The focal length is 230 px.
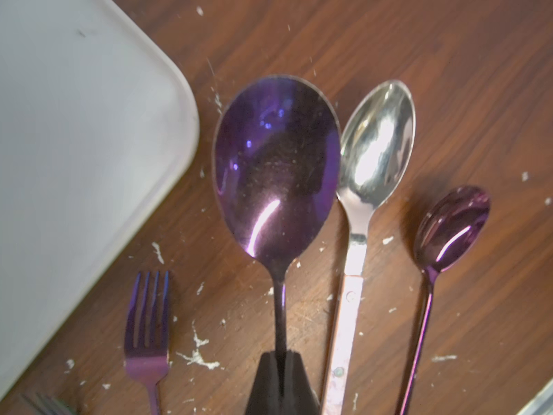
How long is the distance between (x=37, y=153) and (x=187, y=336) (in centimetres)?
12.8

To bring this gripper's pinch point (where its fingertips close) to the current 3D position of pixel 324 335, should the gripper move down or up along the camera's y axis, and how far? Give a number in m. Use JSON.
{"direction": "down", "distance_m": 0.024}

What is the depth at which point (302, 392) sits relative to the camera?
67 mm

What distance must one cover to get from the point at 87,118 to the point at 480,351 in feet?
0.956

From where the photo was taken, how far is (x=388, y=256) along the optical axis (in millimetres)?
151

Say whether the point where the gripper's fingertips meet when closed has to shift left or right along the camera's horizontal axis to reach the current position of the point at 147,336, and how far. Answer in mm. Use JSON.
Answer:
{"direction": "left", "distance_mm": 76}

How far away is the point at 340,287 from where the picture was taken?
14.3 centimetres

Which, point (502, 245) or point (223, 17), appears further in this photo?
point (502, 245)

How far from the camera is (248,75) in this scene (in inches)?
5.48

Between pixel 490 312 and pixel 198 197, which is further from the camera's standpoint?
pixel 490 312

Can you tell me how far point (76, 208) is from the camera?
0.131m

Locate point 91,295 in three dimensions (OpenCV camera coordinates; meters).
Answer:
(-0.109, 0.049, 0.136)

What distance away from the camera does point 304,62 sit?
0.142 meters

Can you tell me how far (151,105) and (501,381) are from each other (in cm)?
29.6

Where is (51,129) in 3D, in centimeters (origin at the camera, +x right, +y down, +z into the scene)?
(-12.3, -4.0, 13.0)

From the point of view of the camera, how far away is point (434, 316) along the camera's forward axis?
15.6 centimetres

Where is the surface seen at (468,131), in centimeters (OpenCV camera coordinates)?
(12.5, -4.6, 15.3)

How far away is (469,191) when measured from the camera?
0.131 metres

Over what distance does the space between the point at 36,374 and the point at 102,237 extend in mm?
87

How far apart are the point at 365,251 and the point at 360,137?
2.66 inches

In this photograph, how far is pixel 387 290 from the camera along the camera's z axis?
0.152 meters

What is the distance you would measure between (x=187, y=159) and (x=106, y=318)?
0.100m

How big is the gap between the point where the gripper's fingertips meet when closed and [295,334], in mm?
60

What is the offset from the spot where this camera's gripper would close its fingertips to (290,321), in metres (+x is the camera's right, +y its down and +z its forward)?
(0.008, 0.013, 0.055)

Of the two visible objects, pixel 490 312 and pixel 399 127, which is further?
pixel 490 312
